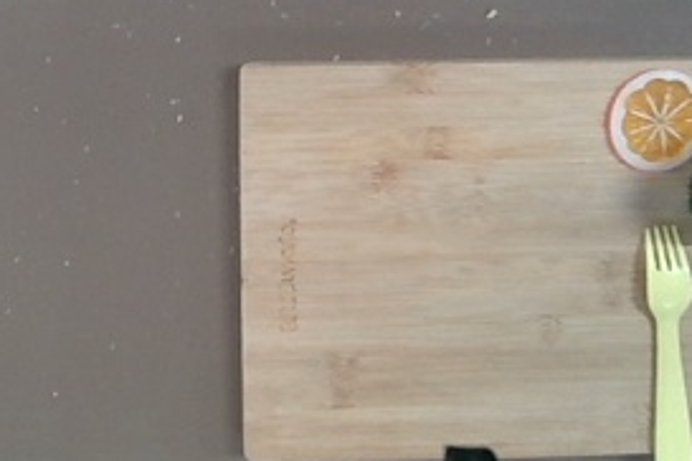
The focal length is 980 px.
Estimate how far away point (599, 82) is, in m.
0.54
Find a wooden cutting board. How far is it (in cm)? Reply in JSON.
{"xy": [525, 262], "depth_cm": 55.9}
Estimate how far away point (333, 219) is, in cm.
55.4
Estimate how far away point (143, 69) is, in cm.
55.4
